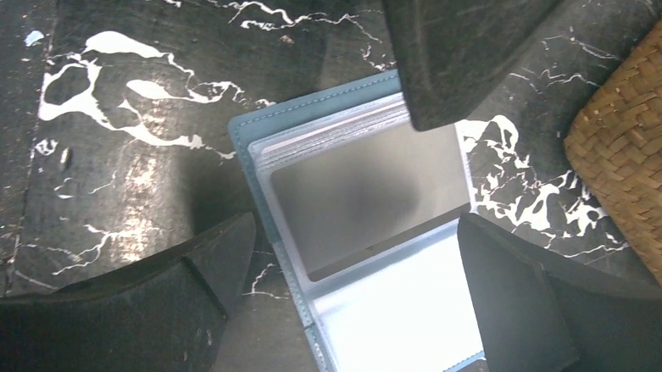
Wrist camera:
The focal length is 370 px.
The Euclidean distance from the gripper fingertips to the card holder at (360, 180) is 1.9 centimeters.
In this image, the depth of the woven brown basket at (642, 139) is roughly 16.7 centimeters.
Laterally, the woven brown basket at (642, 139) lies away from the gripper tips by 13.8 centimeters right.
